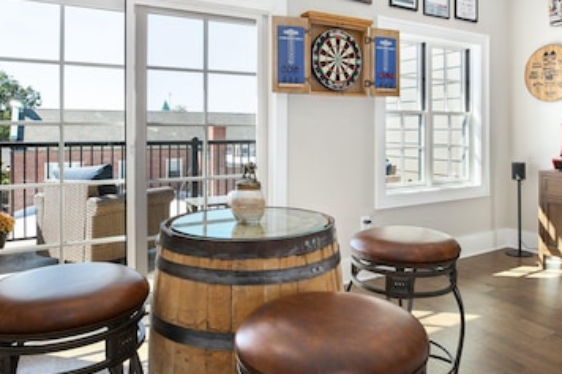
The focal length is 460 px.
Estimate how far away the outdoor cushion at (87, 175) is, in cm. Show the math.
Endpoints: (49, 177), (113, 177)
True span ≈ 38.4 cm
Span in the image = 113 - 49 = 64 px
Depth = focal length · true span / span in the image = 460 · 38.4 / 64 = 276.0 cm
